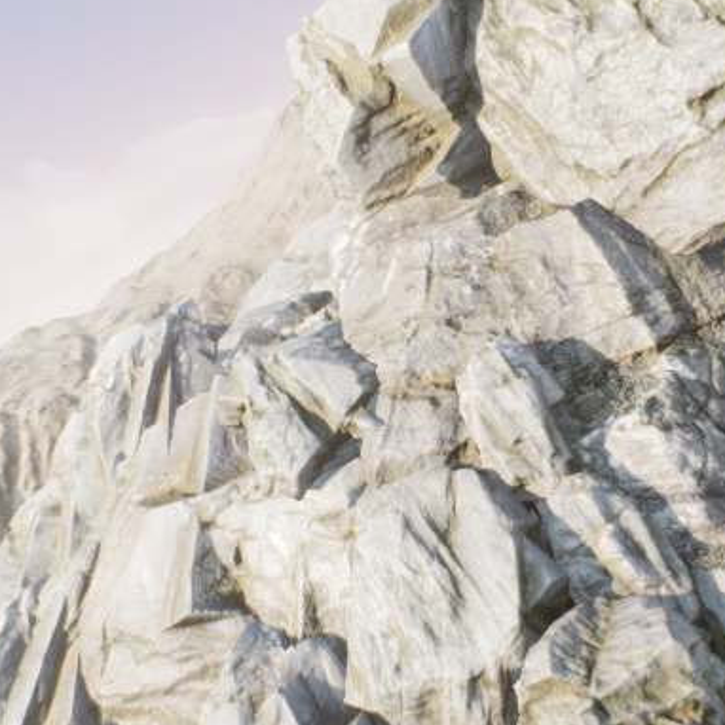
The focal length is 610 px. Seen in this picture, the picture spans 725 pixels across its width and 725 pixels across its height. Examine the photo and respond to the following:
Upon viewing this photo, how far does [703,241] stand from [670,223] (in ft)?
3.33

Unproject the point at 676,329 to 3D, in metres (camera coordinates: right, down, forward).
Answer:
(8.51, -0.91, 17.11)

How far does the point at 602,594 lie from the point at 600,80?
46.3ft

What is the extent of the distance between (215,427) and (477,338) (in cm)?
982

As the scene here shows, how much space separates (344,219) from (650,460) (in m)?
15.6

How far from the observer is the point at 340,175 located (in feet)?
78.9

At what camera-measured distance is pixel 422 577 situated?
1484cm

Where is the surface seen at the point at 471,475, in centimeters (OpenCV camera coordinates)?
(287, 301, 1642)

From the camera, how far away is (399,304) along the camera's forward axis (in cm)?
2075

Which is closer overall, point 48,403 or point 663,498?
point 663,498

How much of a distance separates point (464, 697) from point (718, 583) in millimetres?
5975

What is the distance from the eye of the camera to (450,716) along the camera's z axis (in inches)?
521

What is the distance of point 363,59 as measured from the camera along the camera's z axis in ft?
72.7

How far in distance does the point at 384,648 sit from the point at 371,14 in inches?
812

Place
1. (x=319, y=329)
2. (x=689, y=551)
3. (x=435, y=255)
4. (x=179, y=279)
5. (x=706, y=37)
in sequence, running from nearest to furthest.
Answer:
(x=689, y=551), (x=706, y=37), (x=435, y=255), (x=319, y=329), (x=179, y=279)

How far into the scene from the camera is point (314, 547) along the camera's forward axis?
17804 millimetres

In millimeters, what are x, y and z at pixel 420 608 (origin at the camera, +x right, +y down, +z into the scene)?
(1323, 5793, 14415)

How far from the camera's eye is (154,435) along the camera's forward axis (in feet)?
75.4

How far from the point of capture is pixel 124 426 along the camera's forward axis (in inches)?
950

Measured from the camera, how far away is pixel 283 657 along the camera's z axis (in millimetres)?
16099

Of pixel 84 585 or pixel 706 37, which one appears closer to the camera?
pixel 706 37

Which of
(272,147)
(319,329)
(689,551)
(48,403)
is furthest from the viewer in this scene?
(272,147)

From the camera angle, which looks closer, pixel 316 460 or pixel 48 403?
pixel 316 460
